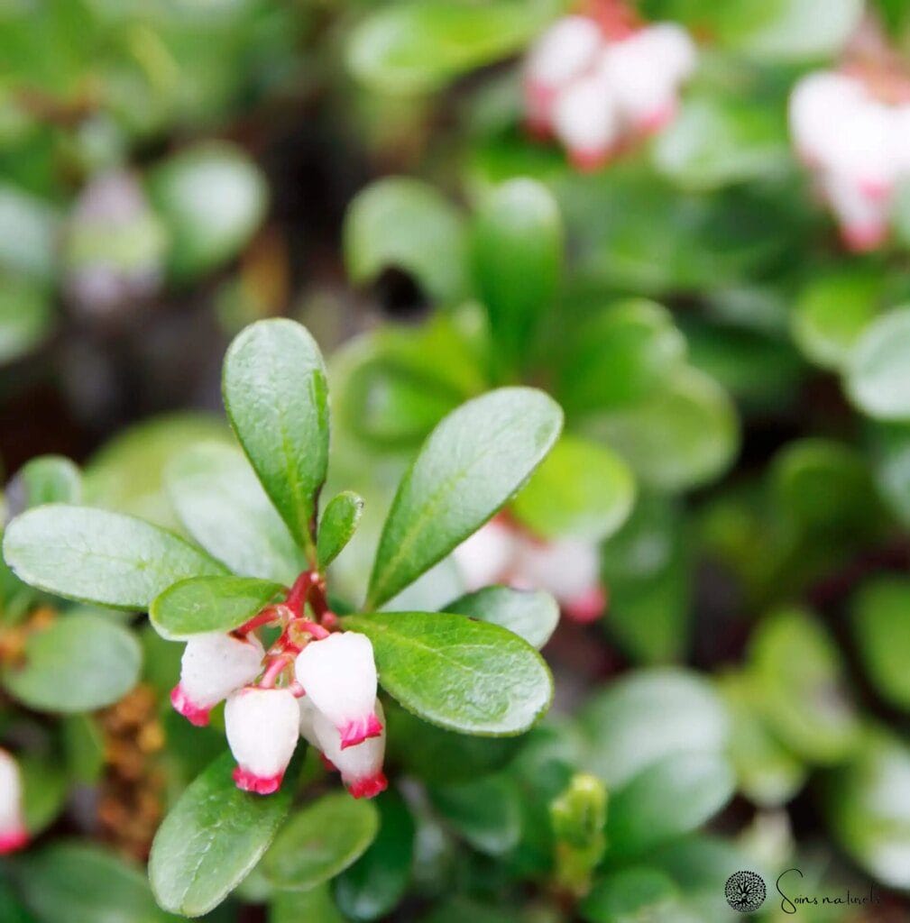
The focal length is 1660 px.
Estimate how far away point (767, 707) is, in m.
0.14
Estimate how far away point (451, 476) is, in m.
0.10
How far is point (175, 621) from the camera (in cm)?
9.2
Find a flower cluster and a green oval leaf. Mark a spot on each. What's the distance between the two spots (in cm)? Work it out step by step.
Flower cluster: at (289, 694), depth ≈ 9.4 cm
Green oval leaf: at (280, 415), depth ≈ 10.0 cm
Offset in the image plane ≈ 1.6 cm
Depth offset = 10.0 - 9.4 = 0.6 cm
Distance = √(offset in the image plane² + depth offset²) = √(1.6² + 0.6²) = 1.7 cm
